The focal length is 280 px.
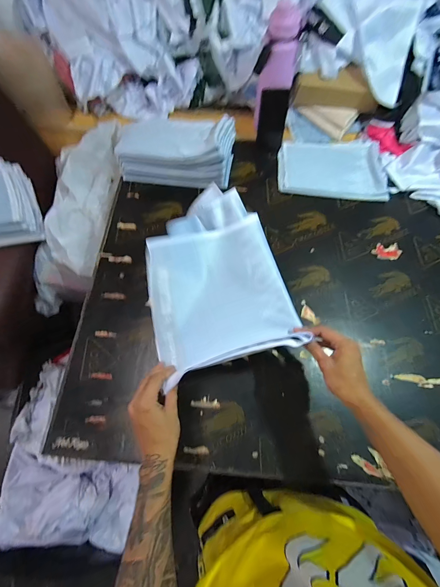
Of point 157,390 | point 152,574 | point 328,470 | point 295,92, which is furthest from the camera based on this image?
point 295,92

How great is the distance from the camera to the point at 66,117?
2.892 feet

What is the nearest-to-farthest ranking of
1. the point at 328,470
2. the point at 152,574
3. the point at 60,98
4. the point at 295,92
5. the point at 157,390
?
1. the point at 152,574
2. the point at 157,390
3. the point at 328,470
4. the point at 295,92
5. the point at 60,98

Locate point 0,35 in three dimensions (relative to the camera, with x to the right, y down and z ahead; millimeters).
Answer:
(-574, -672, 720)

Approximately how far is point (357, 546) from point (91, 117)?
3.903 ft

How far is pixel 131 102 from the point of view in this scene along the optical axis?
0.871m

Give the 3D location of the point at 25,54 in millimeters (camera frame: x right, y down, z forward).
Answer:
(-537, -660, 763)

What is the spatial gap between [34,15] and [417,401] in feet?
4.422

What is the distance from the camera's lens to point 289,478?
52.1cm

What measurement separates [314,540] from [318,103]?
38.96 inches

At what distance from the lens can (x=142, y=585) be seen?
0.324m

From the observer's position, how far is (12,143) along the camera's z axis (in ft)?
2.542

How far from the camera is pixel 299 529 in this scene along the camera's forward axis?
354mm

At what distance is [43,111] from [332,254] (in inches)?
37.73

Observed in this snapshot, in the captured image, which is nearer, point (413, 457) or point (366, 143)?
point (413, 457)

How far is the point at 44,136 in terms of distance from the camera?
879 millimetres

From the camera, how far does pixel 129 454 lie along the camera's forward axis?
54.4cm

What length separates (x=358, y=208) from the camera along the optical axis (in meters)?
0.783

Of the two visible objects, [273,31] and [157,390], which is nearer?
[157,390]

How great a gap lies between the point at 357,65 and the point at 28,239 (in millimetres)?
1009

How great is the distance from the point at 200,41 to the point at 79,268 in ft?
2.309

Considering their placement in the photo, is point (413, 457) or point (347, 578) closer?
point (347, 578)

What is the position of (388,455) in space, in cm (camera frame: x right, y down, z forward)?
(23.0, 22.1, 37.7)
